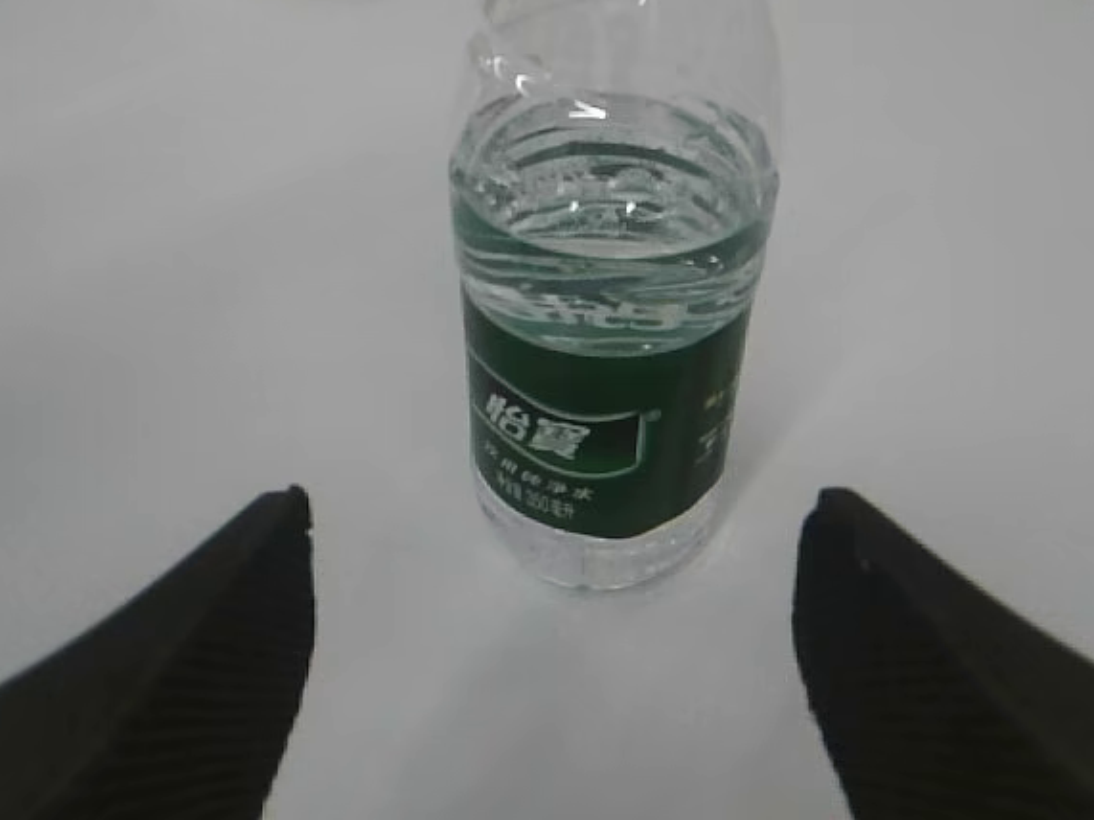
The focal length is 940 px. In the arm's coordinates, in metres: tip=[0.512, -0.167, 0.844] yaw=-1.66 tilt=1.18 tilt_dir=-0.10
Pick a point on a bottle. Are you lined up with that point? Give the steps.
Bottle: at (615, 179)
Where the gripper would land if lowered straight down: (528, 771)
Error right in the picture ≈ 0.011 m
Error up in the picture ≈ 0.055 m
Picture right, in the arm's axes = (cos(yaw), sin(yaw)) = (cos(-1.66), sin(-1.66)) = (-0.089, -0.996)
Picture up, in the arm's axes = (-sin(yaw), cos(yaw)) = (0.996, -0.089)
Move = error right * picture right + error up * picture up = 0.011 * (-0.089, -0.996) + 0.055 * (0.996, -0.089) = (0.054, -0.016) m
New position = tip + move = (0.512, -0.167) + (0.054, -0.016) = (0.566, -0.183) m
Distance to move = sqrt(0.054^2 + (-0.016)^2) = 0.056 m
Lined up (within 0.02 m)? 0.056 >= 0.02, so no
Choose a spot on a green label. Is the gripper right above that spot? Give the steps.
Green label: at (602, 447)
Where the gripper would land if lowered straight down: (528, 771)
Error right in the picture ≈ 0.012 m
Error up in the picture ≈ 0.041 m
Picture right, in the arm's axes = (cos(yaw), sin(yaw)) = (cos(-1.66), sin(-1.66)) = (-0.089, -0.996)
Picture up, in the arm's axes = (-sin(yaw), cos(yaw)) = (0.996, -0.089)
Move = error right * picture right + error up * picture up = 0.012 * (-0.089, -0.996) + 0.041 * (0.996, -0.089) = (0.040, -0.016) m
New position = tip + move = (0.512, -0.167) + (0.040, -0.016) = (0.552, -0.183) m
Distance to move = sqrt(0.040^2 + (-0.016)^2) = 0.043 m
Lined up (within 0.02 m)? 0.043 >= 0.02, so no
